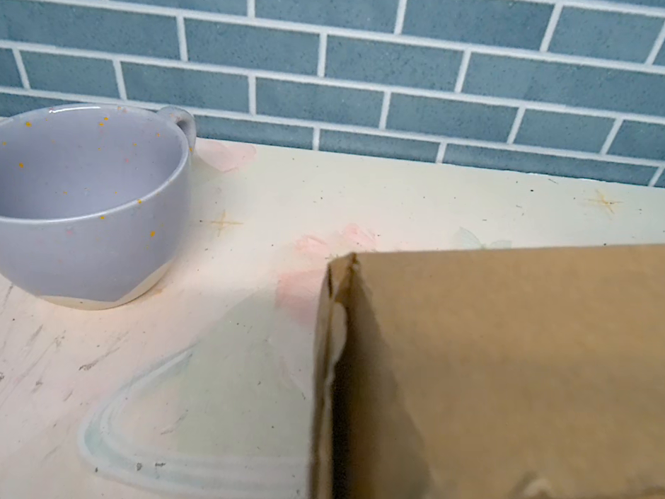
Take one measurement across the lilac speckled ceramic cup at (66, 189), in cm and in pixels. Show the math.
True span ≈ 12.3 cm
Edge pixels: (62, 304), (69, 105)
Apparent span = √((69 − 62)² + (304 − 105)²) = 199 px
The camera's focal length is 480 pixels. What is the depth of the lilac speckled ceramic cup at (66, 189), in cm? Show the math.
Distance = focal length × true span / apparent span = 480 × 12.3 / 199 = 29.7 cm
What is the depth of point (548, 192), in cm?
42.7
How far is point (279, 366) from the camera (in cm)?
25.9
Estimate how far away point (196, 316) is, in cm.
27.8
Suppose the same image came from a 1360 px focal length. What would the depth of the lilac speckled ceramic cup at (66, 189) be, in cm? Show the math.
Distance = focal length × true span / apparent span = 1360 × 12.3 / 199 = 84.1 cm
